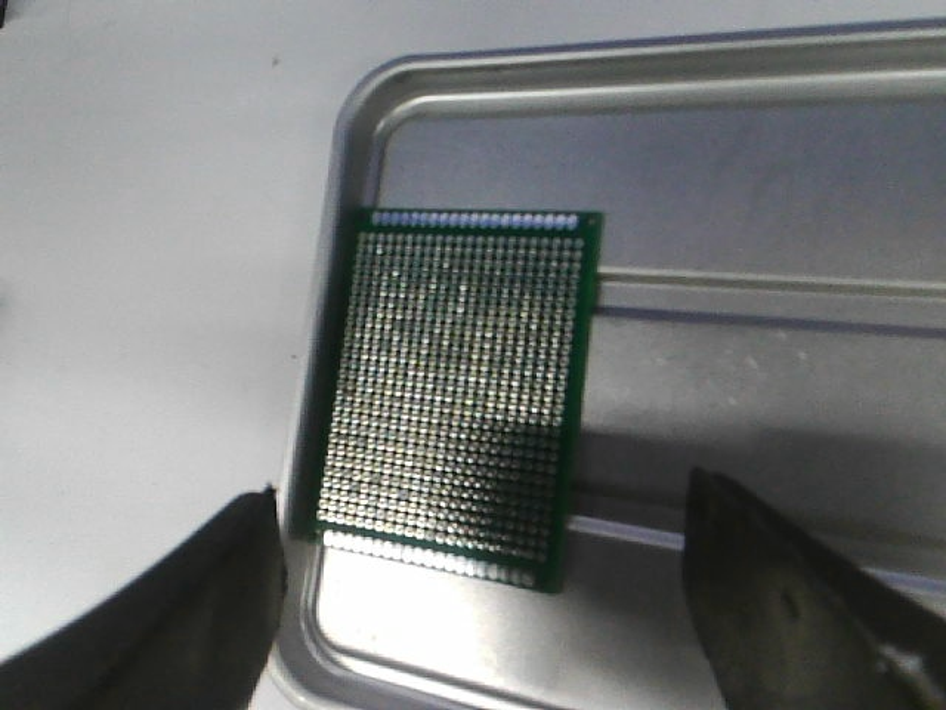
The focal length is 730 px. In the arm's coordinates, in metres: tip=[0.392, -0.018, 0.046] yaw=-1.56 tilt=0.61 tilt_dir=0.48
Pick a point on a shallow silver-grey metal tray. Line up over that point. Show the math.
Shallow silver-grey metal tray: pixel (763, 173)
Spot straight below the gripper: (541, 521)
Error right in the picture ≈ 0.049 m
Error up in the picture ≈ 0.069 m
Picture right, in the arm's axes = (cos(yaw), sin(yaw)) = (cos(-1.56), sin(-1.56)) = (0.011, -1.000)
Picture up, in the arm's axes = (-sin(yaw), cos(yaw)) = (1.000, 0.011)
Move = error right * picture right + error up * picture up = 0.049 * (0.011, -1.000) + 0.069 * (1.000, 0.011) = (0.070, -0.048) m
Target = tip + move = (0.392, -0.018) + (0.070, -0.048) = (0.462, -0.066) m
Length of the move = sqrt(0.070^2 + (-0.048)^2) = 0.085 m
Already lined up (within 0.02 m)? 0.085 >= 0.02, so no
